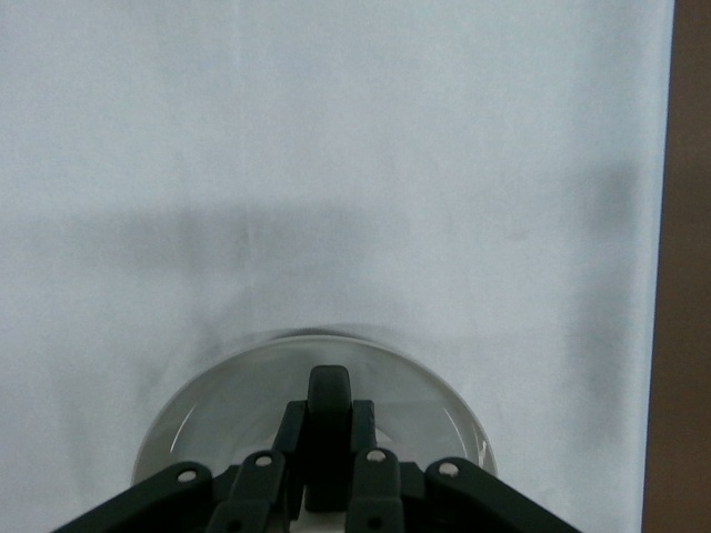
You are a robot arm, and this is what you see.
Out of pixel (214, 113) and pixel (561, 462), which is closer in? Reply in plain English. Looking at pixel (214, 113) and pixel (561, 462), what sits nearer the lens is pixel (214, 113).
the depth at pixel (166, 399)? Report lengths in inches. Reply in plain English. The camera is separated from pixel (166, 399) by 8.6 inches.
pixel (307, 280) further than 6.5 inches from cam
Yes or no? yes
Say how far pixel (307, 280) is from pixel (561, 462). Report lengths in inches. Reply in plain English. The direct distance between pixel (307, 280) and pixel (561, 462) works out to 6.7 inches.
Kindly provide the distance between pixel (166, 399) and pixel (289, 120). Report lengths in inches. Reply in plain English. Straight-line distance, pixel (166, 399) to pixel (289, 120): 6.0 inches.
Give me the range from the camera to pixel (61, 419). Report lengths in inches. Reply in plain English. Looking through the camera, pixel (61, 419) is about 8.6 inches away.
Along the viewing direction, how far away is pixel (603, 218)? Report lengths in inches. Reply in plain English. From the lens, pixel (603, 218) is about 8.3 inches away.
